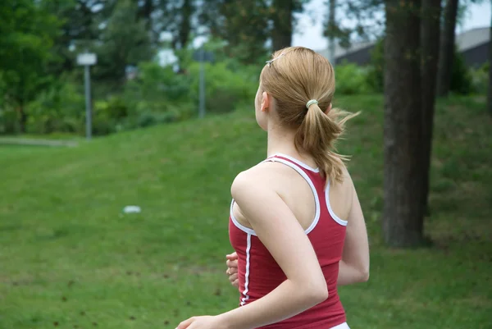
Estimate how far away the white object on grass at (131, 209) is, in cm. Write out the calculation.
Edges: (122, 209), (141, 208)
Actual span ~ 34.2 cm
Span in pixels = sqrt((141 - 122)**2 + (209 - 208)**2) = 19 px
Focal length ~ 670 px
Depth = focal length * actual span / span in pixels = 670 * 34.2 / 19 = 1206.0 cm
